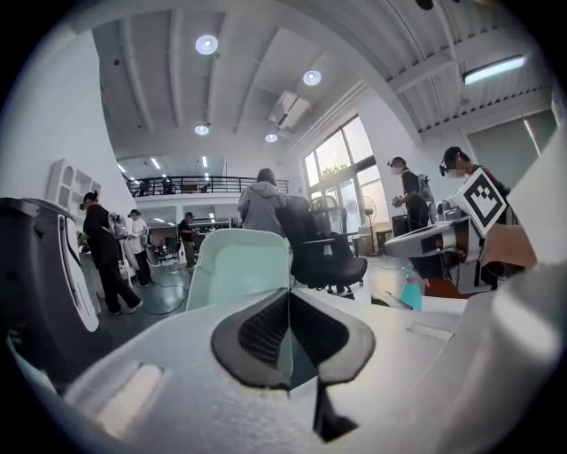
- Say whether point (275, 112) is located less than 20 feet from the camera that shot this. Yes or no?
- yes
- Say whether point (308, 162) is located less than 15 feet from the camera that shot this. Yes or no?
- no
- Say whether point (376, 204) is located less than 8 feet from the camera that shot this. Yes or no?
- no
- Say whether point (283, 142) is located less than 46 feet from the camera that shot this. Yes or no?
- yes
